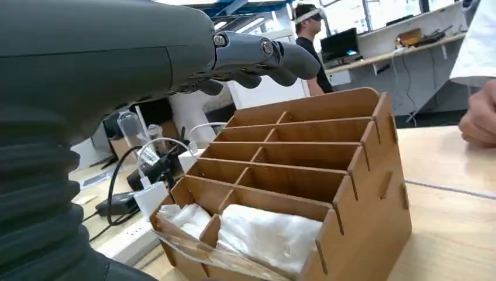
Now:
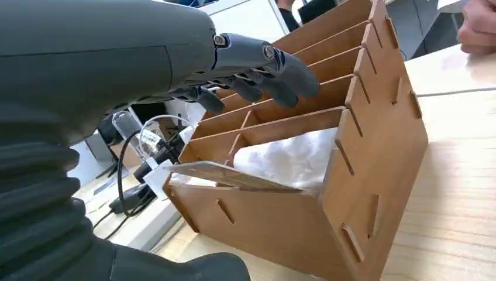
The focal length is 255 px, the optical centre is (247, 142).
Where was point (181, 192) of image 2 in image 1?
[166, 227]
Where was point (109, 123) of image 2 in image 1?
[114, 120]
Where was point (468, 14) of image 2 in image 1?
[473, 107]
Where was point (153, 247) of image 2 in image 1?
hidden
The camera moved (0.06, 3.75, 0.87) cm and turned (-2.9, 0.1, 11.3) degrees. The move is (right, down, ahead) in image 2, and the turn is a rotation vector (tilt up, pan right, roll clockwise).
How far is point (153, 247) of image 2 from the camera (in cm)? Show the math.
In image 1: hidden, so can't triangulate
Estimated depth ~ 30.9 cm
